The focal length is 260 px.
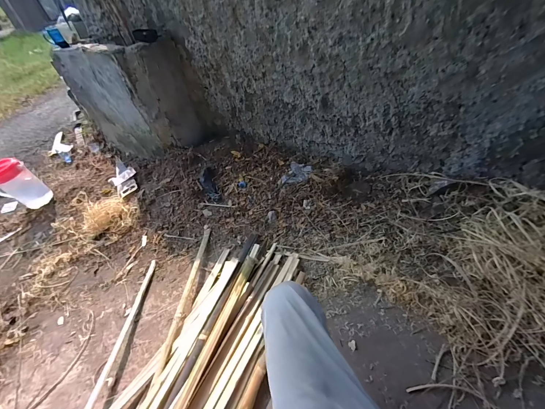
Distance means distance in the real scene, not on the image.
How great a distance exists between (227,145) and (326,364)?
1.186m

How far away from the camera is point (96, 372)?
823 millimetres

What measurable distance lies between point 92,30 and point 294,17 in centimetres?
121.5

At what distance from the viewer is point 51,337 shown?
0.937 metres

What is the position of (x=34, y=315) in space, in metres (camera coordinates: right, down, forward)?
(-0.935, 0.434, 1.005)

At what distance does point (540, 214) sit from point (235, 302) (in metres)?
0.995

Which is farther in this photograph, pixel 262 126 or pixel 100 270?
pixel 262 126

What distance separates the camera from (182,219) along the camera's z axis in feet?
4.011

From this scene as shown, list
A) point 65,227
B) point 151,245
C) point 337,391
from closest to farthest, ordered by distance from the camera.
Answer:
1. point 337,391
2. point 151,245
3. point 65,227

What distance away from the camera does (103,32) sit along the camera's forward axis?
1389mm

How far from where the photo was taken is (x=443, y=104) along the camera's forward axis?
0.903 m

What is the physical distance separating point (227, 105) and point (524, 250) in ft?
4.360

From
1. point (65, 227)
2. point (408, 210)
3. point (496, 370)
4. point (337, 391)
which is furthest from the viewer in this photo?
point (65, 227)

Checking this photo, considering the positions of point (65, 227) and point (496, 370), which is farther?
point (65, 227)

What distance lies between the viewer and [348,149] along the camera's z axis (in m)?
1.210

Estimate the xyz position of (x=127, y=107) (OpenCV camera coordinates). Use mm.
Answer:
(-759, -509, 1344)

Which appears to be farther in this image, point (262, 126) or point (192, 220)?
point (262, 126)

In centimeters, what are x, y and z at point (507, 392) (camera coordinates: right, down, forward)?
(60.0, 48.0, 65.4)

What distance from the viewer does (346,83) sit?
102.1 cm

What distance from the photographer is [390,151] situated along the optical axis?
3.640 ft

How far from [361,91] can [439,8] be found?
327mm

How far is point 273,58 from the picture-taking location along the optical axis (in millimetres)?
1083

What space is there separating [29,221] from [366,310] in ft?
5.609
